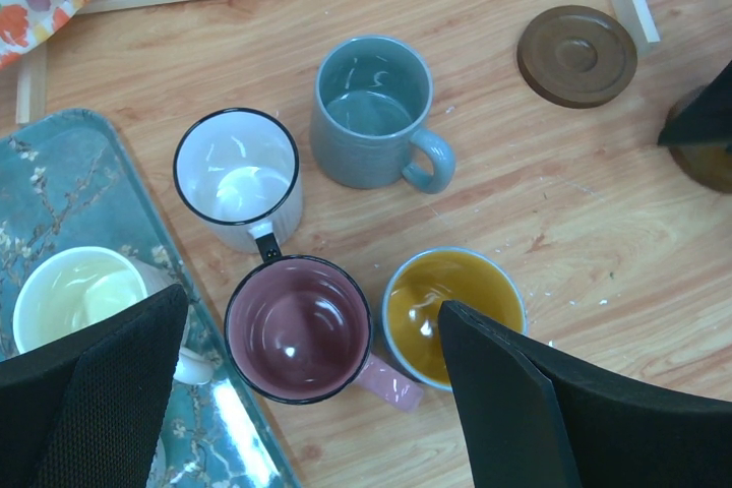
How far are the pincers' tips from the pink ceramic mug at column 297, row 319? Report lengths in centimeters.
21.5 cm

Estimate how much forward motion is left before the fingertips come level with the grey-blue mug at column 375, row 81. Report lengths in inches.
11.3 in

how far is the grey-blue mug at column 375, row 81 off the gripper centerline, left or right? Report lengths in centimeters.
right by 5.2 cm

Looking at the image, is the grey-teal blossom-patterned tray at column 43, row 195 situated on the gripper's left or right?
left

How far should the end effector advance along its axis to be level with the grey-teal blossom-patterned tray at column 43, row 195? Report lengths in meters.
0.208 m

